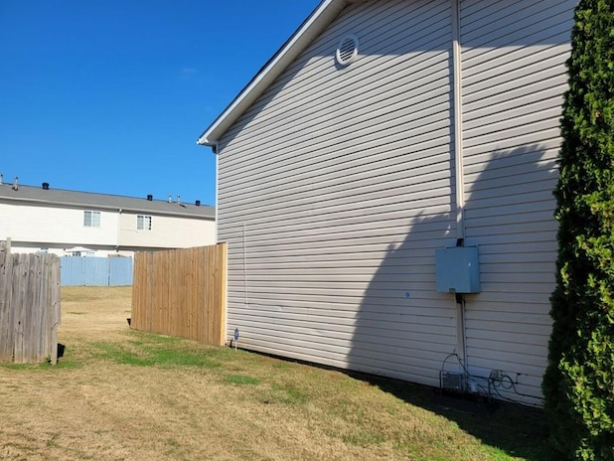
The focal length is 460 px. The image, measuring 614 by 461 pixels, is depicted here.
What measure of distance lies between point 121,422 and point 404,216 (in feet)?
14.2

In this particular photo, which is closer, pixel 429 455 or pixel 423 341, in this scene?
pixel 429 455

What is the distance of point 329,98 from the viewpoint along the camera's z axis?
7.98 m

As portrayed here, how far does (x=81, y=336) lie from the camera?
34.3 feet

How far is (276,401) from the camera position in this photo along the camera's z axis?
5.59m

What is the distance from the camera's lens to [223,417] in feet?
16.2

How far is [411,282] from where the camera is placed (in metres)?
6.40

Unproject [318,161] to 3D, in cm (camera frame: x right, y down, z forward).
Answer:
(20, -120, 802)

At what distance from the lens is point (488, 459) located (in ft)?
12.7

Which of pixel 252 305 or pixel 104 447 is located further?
pixel 252 305

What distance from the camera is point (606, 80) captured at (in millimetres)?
3606

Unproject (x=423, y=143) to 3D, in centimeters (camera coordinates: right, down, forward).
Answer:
(161, -120, 638)

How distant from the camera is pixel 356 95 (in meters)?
7.48

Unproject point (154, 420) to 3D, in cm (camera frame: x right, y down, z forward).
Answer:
(-157, 196, 475)

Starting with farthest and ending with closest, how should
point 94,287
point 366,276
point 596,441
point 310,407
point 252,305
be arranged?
point 94,287 > point 252,305 > point 366,276 > point 310,407 > point 596,441

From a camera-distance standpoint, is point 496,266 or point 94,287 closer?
point 496,266

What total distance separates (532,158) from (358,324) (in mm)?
3404

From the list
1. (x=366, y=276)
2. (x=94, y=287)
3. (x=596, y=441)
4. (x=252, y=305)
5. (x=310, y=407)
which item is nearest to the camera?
(x=596, y=441)

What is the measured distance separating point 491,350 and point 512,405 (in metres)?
0.63

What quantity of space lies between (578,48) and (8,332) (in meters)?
8.27

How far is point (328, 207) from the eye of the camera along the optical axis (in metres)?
7.76

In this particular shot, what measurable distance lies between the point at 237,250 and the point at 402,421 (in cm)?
565

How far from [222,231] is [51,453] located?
6.62 meters
